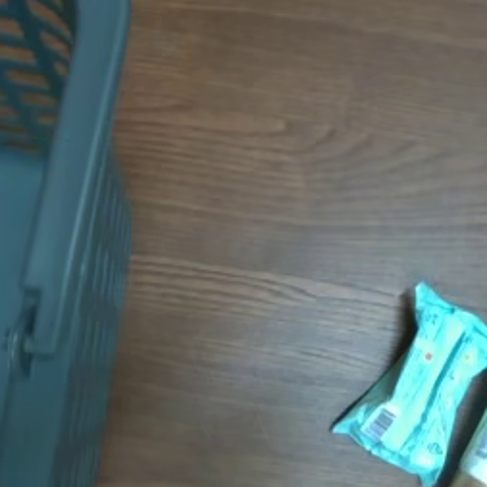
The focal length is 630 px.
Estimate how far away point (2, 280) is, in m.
0.451
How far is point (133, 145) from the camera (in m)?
0.479
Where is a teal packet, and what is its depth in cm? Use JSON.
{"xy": [399, 422], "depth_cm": 44.3}
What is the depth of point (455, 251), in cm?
49.3
